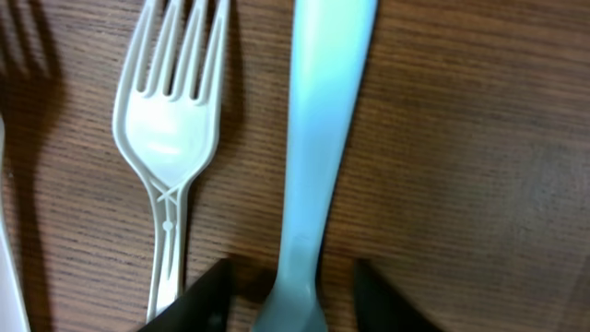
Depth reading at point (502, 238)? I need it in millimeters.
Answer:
98mm
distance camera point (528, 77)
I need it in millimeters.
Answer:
90mm
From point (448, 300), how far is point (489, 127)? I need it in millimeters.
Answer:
59mm
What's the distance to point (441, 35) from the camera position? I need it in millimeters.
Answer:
88mm
